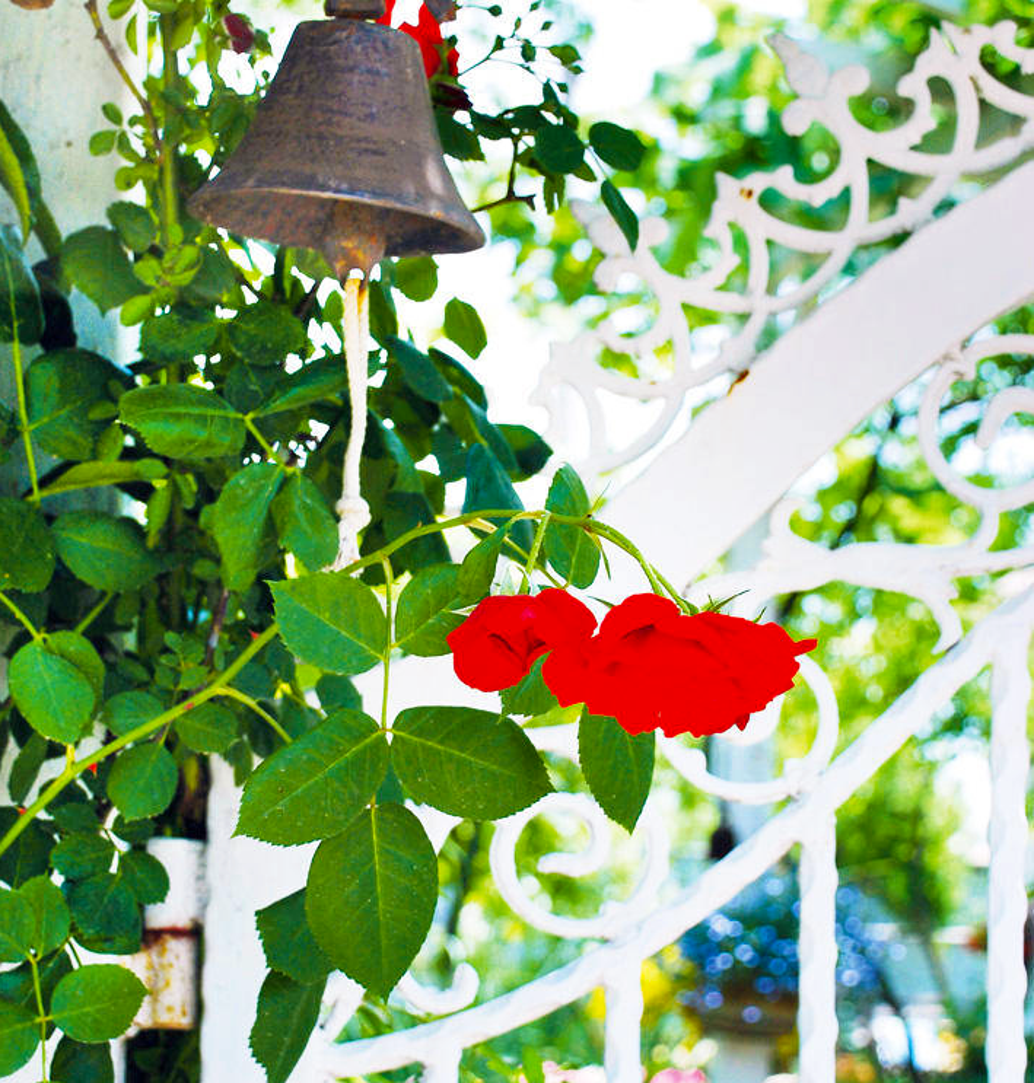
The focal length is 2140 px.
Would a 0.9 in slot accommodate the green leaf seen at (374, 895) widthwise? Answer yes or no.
No.

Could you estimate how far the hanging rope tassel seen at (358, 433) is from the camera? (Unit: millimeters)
Somewhere near 830 mm.

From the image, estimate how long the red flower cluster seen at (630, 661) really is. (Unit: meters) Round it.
About 0.11 m, I think.

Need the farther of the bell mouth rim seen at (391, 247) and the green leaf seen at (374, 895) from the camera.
That would be the bell mouth rim.

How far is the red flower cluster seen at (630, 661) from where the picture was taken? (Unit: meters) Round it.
I'd estimate 0.68 m.

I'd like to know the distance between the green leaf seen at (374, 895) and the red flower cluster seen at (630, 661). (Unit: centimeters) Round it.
approx 15 cm

